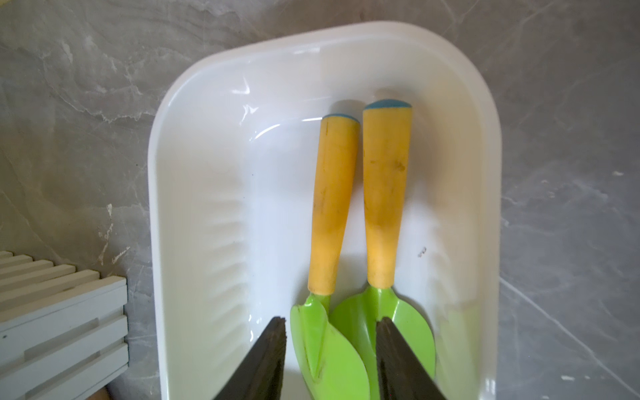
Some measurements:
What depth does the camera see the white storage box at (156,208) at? I'd estimate 4.8 in.
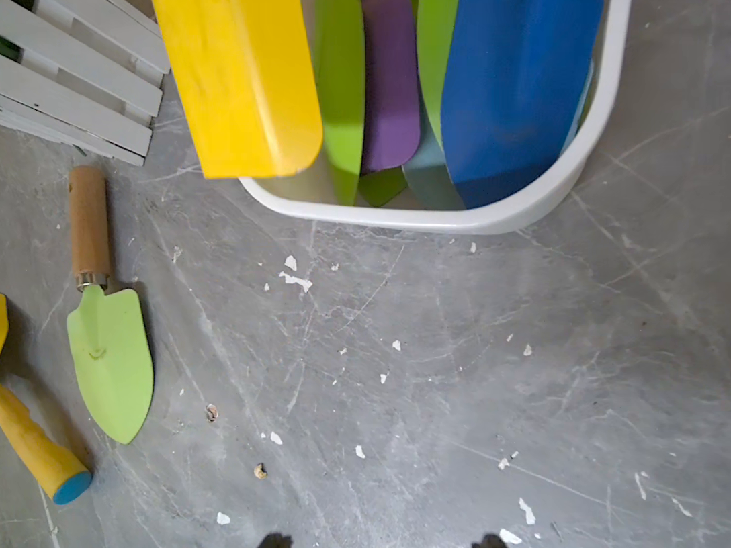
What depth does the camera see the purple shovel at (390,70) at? I'd estimate 8.3 in.
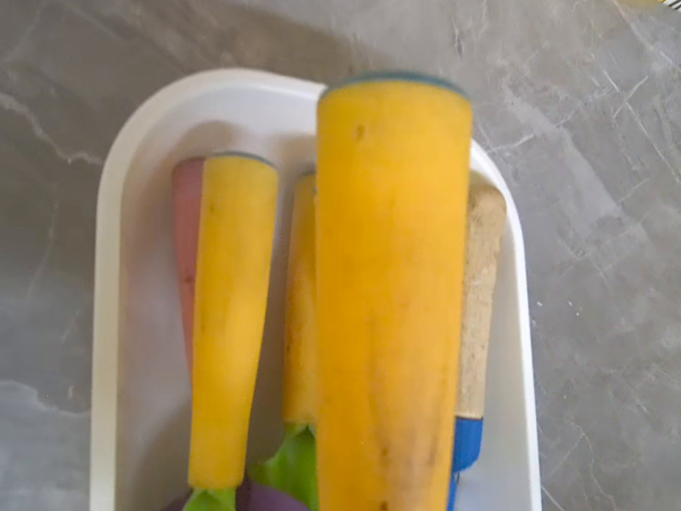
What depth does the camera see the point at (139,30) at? I'd estimate 8.8 in.
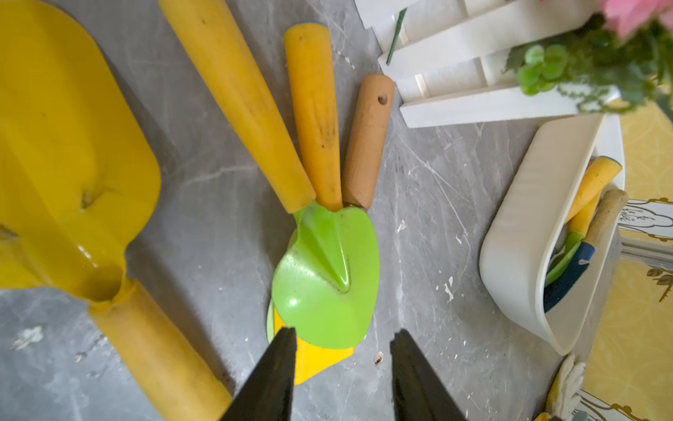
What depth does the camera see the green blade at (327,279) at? I'd estimate 5.8 in.
